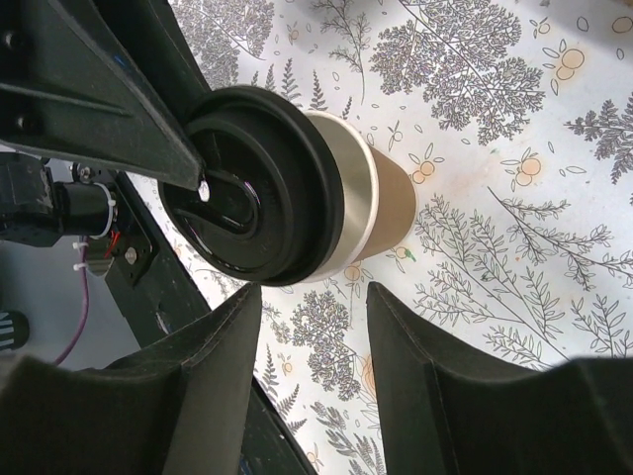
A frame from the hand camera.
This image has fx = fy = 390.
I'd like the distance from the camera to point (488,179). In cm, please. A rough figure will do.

Maybe 23 cm.

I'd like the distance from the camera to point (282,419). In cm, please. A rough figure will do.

Maybe 33 cm.

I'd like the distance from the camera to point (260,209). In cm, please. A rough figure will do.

Maybe 15 cm.

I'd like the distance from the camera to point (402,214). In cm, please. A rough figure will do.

Maybe 23 cm.

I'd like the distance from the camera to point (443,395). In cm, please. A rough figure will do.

Maybe 6 cm.

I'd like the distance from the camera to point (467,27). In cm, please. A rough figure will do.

Maybe 24 cm.

